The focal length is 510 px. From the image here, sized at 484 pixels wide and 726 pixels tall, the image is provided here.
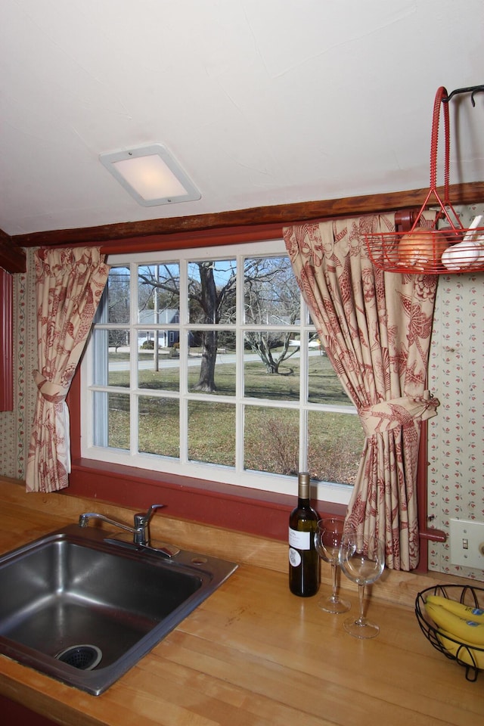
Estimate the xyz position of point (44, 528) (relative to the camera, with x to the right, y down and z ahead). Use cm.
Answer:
(-75, 63, 193)

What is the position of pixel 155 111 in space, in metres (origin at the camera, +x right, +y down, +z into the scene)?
(-0.23, -0.66, 1.34)

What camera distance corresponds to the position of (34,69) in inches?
50.6

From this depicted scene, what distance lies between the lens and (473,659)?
1.10 meters

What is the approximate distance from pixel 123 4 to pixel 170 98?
239mm

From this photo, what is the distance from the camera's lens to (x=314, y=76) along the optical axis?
1.14 m

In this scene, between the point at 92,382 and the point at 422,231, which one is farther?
the point at 92,382

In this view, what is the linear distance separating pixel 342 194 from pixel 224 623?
1.23m

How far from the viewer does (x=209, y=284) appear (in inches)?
94.3

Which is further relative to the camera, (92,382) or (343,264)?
(92,382)

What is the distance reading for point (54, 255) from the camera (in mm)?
2025

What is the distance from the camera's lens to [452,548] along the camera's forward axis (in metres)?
1.40

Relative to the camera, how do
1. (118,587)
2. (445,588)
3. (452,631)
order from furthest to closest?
(118,587), (445,588), (452,631)

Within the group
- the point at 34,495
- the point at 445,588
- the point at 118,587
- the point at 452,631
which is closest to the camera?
the point at 452,631

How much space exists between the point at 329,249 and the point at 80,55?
2.66 ft

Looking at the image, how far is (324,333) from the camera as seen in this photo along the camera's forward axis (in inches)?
59.2

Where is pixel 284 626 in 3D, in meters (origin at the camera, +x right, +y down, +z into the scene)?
(0.11, 0.68, 1.31)

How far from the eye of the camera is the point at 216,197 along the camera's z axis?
163 cm

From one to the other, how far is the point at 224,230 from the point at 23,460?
4.51ft

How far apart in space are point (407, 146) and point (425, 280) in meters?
0.35

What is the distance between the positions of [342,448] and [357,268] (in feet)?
5.02

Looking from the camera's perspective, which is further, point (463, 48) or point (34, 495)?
point (34, 495)

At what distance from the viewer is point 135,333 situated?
6.77 ft
